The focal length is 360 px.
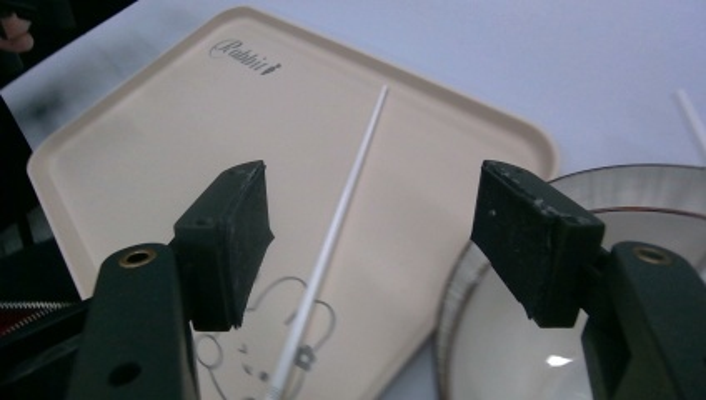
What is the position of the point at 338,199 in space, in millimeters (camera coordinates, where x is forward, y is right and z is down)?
(230, -9, 0)

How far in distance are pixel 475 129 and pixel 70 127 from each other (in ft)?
1.255

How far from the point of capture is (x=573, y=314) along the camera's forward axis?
3.14 inches

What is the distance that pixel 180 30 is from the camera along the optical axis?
1.424 feet

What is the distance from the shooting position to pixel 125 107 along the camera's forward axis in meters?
0.367

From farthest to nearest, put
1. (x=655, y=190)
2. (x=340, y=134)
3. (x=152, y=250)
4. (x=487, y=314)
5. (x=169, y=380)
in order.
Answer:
(x=340, y=134) → (x=655, y=190) → (x=487, y=314) → (x=152, y=250) → (x=169, y=380)

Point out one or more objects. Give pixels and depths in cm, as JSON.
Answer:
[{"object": "white plate", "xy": [585, 190], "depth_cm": 17.1}, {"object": "stick", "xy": [340, 219], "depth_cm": 22.2}, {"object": "tray", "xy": [169, 150], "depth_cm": 30.7}]

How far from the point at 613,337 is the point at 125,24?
0.619 metres

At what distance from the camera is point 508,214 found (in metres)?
0.091

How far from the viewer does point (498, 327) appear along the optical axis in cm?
12.5

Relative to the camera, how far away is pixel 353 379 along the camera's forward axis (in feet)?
0.556

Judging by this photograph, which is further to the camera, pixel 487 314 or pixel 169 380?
pixel 487 314

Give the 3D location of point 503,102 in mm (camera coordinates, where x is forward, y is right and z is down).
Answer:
(239, 100, -64)

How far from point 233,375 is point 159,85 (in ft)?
1.022

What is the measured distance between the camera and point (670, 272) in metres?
0.065

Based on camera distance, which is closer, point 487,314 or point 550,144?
point 487,314

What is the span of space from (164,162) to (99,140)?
101 mm

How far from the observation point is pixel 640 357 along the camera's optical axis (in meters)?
0.056
